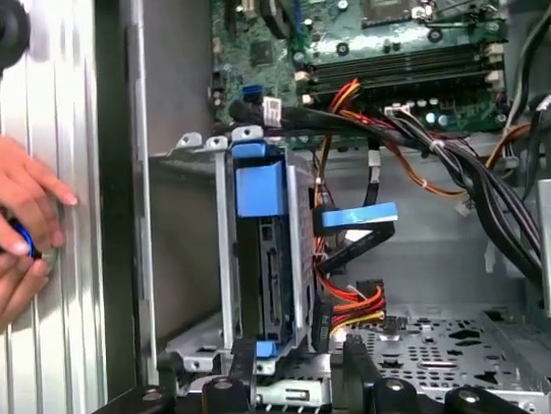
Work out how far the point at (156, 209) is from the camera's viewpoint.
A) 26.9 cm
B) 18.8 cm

A)

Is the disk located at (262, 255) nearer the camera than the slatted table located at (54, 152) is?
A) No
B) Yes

B)

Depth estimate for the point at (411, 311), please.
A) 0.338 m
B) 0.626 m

A)

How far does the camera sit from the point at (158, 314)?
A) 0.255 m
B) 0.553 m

A)

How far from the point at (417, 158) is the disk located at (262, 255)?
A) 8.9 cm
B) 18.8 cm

B)

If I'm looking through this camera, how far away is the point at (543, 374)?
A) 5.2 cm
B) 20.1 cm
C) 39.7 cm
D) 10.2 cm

B)

